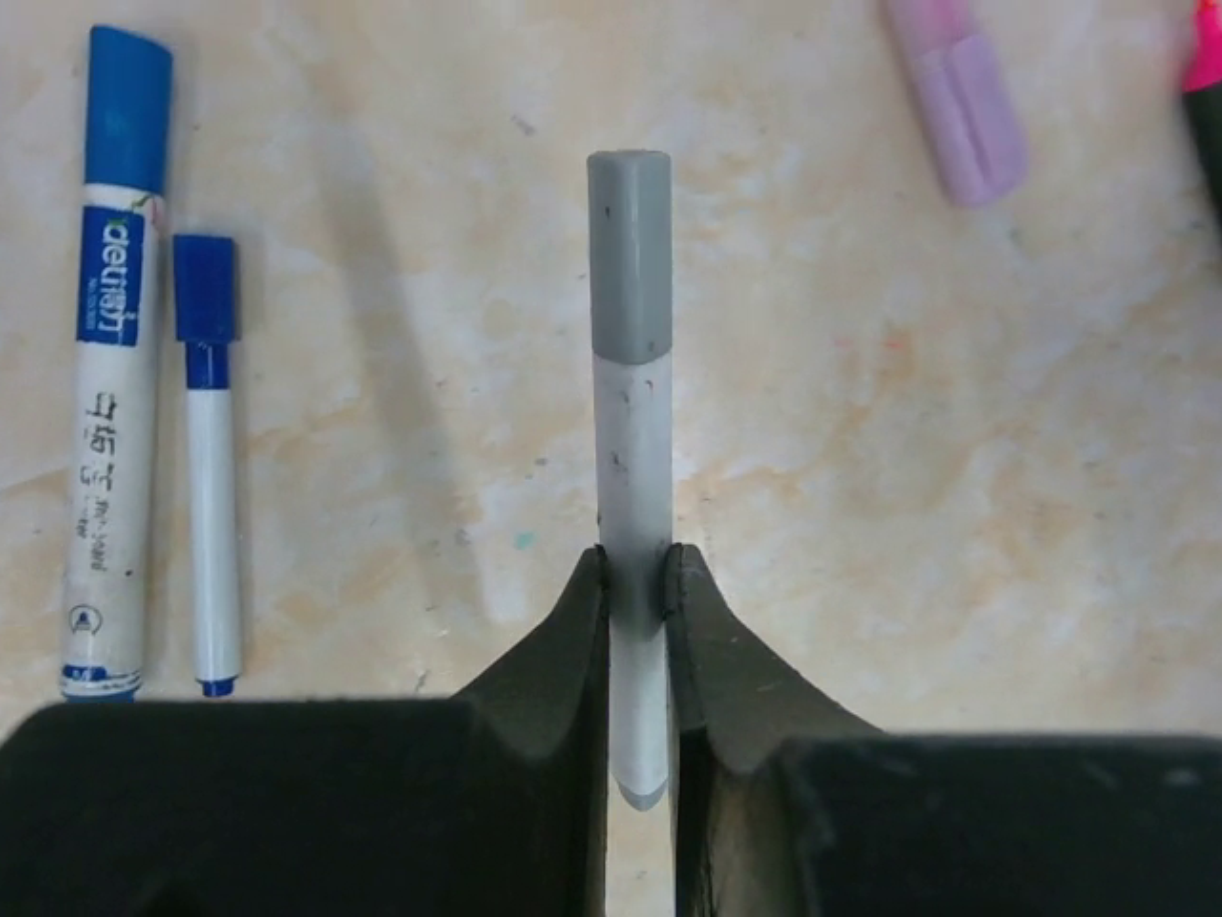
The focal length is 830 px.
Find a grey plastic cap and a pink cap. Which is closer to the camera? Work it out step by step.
Grey plastic cap: at (629, 176), depth ≈ 11.6 cm
Pink cap: at (967, 106), depth ≈ 22.9 cm
Comparison: 11.6 < 22.9
Closer: grey plastic cap
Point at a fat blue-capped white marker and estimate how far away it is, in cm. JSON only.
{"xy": [128, 67], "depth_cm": 16.4}
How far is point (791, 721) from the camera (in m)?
0.075
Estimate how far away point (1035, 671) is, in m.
0.282
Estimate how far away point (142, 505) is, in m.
0.178
